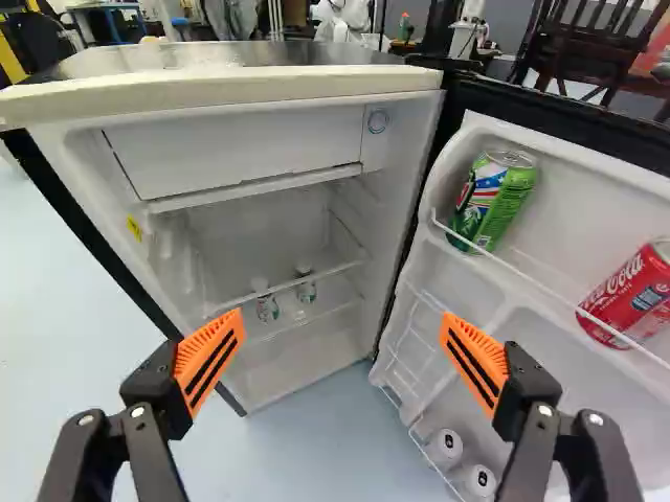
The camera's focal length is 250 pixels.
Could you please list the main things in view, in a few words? Mini fridge, drink cans, bottles, gripper fingers, chair
What's the distance between the red can at <631, 296> and the spot at <322, 478>? [cm] No need to be exact. Answer in JSON. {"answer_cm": 72}
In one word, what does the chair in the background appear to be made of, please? Wood
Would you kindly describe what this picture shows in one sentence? A two-fingered gripper with orange tips is in front of an open mini fridge that has drink cans in its door and small clear bottles inside.
How much farther from the camera is the spot at <510, 250> than the red can at <631, 296>? [cm] No need to be exact. Answer in JSON. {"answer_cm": 12}
What's the length of the vector from the green can at <492, 201> to the spot at <586, 47>? [cm] No need to be exact. Answer in JSON. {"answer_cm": 183}
the depth at the green can at <492, 201>? [cm] No need to be exact. Answer in JSON. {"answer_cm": 27}
